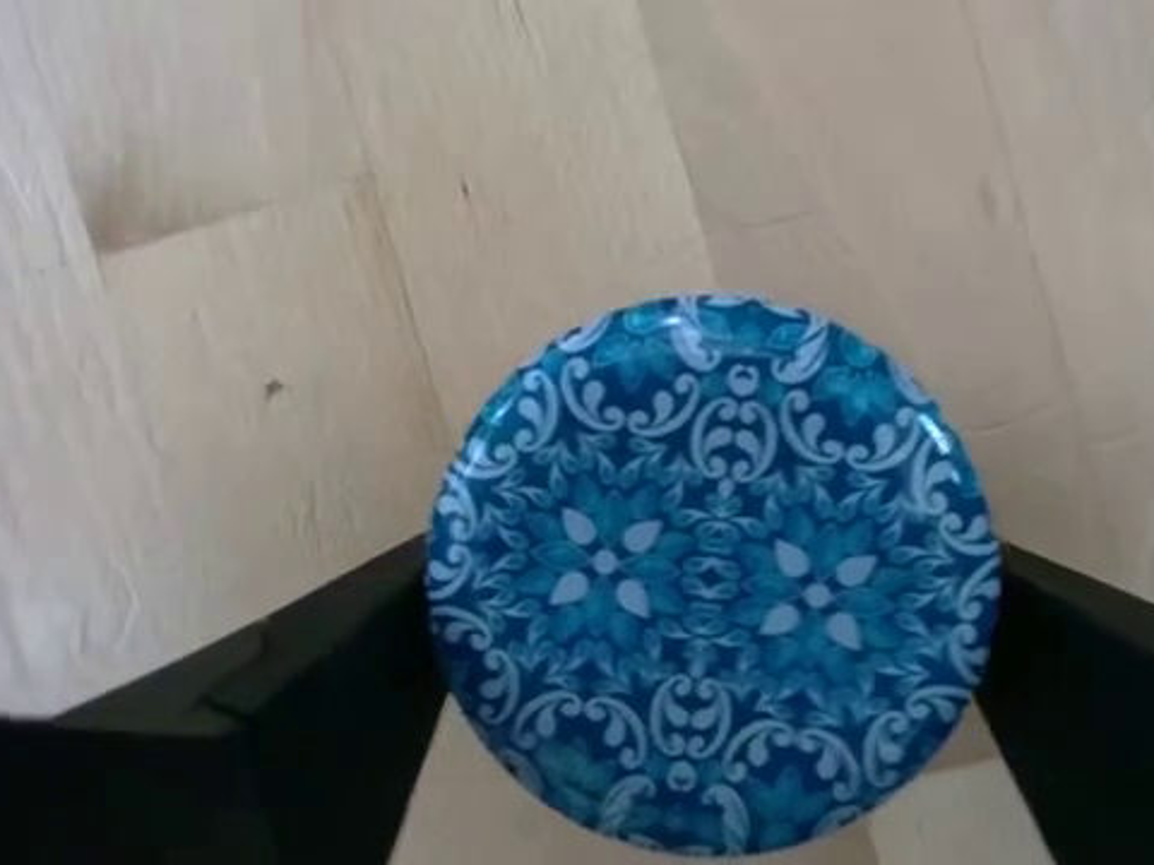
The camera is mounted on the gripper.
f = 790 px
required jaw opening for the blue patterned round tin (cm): 5.9
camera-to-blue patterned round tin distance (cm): 8.1
